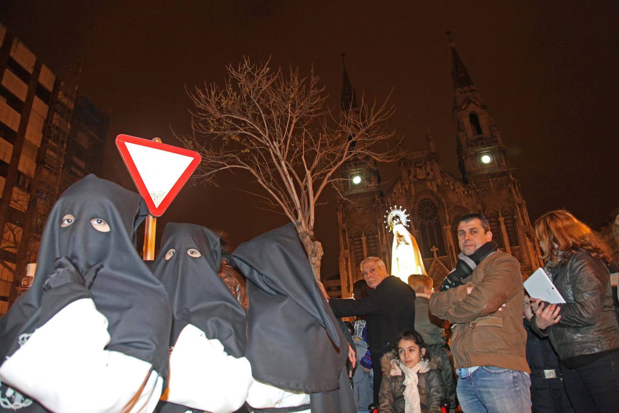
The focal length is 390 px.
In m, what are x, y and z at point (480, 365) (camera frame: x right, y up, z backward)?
(1.26, -1.17, -2.91)

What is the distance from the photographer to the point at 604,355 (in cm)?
294

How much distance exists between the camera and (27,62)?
27734 millimetres

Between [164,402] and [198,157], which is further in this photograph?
[198,157]

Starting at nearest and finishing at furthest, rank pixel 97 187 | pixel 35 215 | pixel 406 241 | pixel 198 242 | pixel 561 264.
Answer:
1. pixel 97 187
2. pixel 198 242
3. pixel 561 264
4. pixel 406 241
5. pixel 35 215

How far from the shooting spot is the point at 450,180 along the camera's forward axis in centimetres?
3731

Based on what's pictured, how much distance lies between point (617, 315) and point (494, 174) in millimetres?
36696

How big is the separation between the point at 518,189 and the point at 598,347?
36.5m

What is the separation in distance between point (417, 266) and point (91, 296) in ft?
40.9

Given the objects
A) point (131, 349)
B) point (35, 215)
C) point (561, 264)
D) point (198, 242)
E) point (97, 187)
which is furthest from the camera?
point (35, 215)

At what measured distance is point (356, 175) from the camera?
39938mm

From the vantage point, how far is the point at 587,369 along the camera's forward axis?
2.97 m

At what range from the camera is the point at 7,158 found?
989 inches

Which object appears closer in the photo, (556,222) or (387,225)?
(556,222)

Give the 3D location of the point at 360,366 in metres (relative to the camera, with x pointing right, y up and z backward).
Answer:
(0.68, -2.14, -5.29)

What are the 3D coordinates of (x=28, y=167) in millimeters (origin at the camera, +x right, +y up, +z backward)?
(-19020, 2655, -26750)

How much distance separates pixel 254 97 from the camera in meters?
9.02

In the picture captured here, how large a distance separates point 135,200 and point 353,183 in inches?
1507

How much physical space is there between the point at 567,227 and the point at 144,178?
349 cm

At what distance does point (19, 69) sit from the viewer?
27.2 meters

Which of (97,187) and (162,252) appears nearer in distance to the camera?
(97,187)

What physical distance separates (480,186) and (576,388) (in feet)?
119

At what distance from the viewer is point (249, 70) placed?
8.55 m
